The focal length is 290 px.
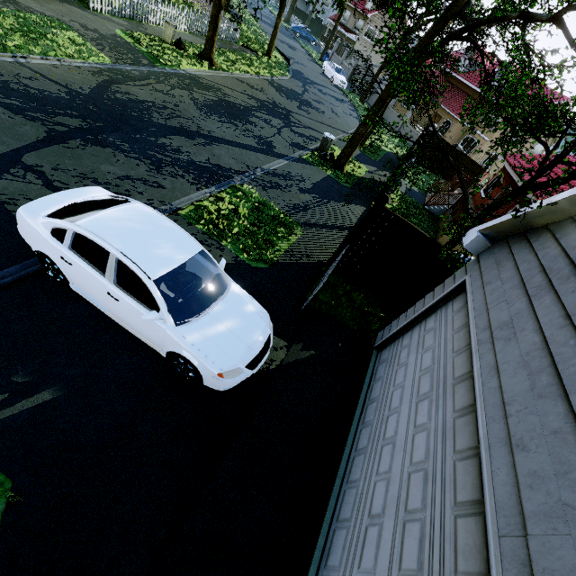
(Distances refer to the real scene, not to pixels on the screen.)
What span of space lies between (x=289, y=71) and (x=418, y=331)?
27457mm

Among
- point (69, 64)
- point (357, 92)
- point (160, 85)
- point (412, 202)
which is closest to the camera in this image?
point (69, 64)

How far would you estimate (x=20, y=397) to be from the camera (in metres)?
3.78

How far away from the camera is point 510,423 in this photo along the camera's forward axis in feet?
8.11

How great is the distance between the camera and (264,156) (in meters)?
12.0

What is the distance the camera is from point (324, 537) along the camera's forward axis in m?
3.78

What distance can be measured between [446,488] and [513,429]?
887 millimetres

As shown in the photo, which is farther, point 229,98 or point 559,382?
point 229,98

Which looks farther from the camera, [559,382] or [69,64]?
[69,64]

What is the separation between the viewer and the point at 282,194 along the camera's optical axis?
10.4m

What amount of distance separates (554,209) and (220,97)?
14609 millimetres

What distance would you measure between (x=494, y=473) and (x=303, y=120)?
19393 millimetres

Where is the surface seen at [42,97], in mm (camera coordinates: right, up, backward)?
(-6759, 5246, -7938)

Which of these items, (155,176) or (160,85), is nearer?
(155,176)

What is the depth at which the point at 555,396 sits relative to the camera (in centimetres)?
233

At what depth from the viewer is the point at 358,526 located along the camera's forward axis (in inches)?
136

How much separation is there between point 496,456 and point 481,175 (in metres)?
9.39

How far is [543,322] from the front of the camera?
2.91 metres

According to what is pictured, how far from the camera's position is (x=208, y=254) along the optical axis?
5.07 metres

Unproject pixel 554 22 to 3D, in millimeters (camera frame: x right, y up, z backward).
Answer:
(7119, 7095, -7684)

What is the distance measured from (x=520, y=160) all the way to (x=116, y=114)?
20.3 m

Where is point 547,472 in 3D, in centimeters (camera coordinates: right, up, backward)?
(182, -129, -201)

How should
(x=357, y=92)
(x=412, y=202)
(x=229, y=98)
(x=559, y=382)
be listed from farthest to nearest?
(x=357, y=92) > (x=412, y=202) > (x=229, y=98) > (x=559, y=382)
